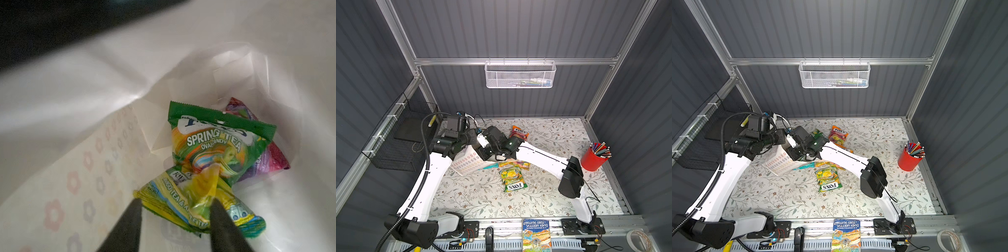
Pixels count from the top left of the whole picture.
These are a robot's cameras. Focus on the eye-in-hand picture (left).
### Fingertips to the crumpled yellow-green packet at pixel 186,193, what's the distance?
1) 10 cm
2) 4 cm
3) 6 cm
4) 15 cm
3)

